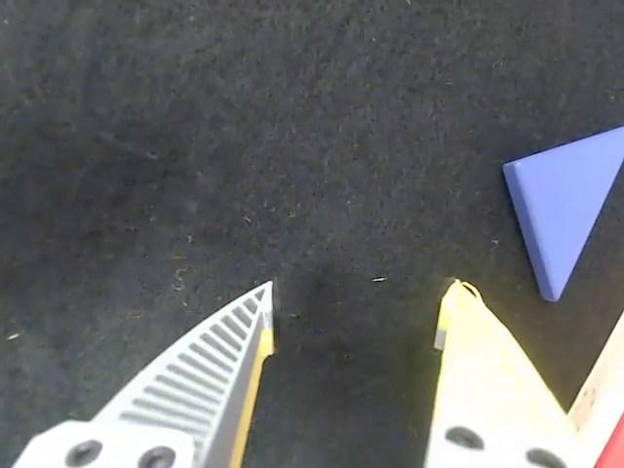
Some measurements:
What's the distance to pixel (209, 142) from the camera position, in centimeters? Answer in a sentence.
The estimated depth of pixel (209, 142) from the camera is 13.9cm.
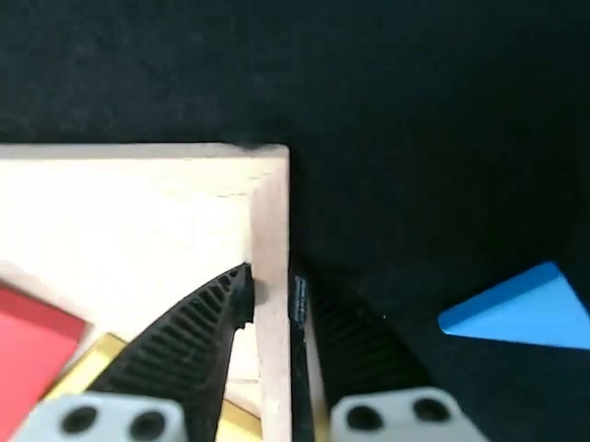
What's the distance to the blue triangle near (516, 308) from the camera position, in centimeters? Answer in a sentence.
The estimated depth of the blue triangle near (516, 308) from the camera is 11.1cm.
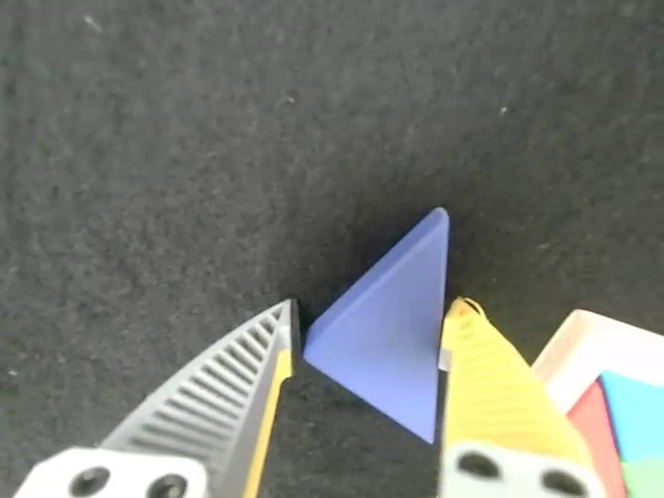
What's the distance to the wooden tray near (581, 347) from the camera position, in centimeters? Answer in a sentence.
The estimated depth of the wooden tray near (581, 347) from the camera is 10.9cm.
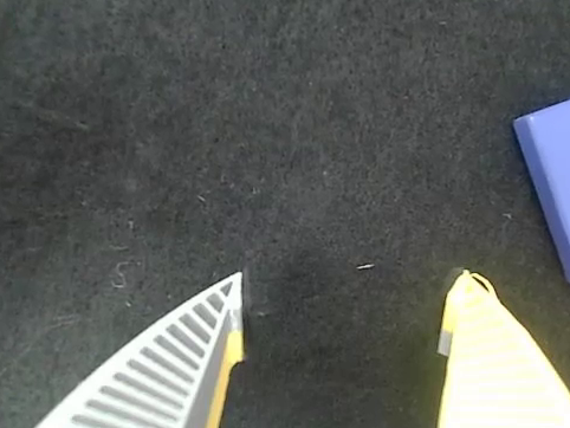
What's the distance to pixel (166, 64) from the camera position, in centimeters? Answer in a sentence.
The estimated depth of pixel (166, 64) from the camera is 14.1cm.
